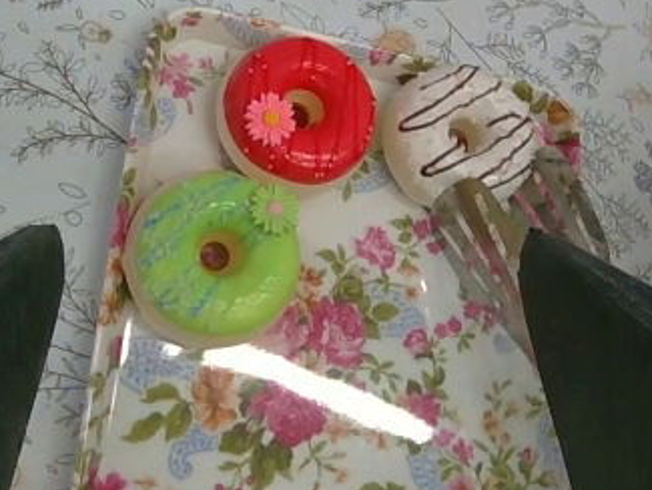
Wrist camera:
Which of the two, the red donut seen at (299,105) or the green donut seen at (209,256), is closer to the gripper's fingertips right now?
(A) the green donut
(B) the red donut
(A) the green donut

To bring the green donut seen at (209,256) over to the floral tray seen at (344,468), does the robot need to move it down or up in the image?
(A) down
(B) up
(A) down

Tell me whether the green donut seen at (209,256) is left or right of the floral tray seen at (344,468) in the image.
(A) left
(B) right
(A) left

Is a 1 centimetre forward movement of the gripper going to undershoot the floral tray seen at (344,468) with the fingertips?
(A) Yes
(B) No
(A) Yes

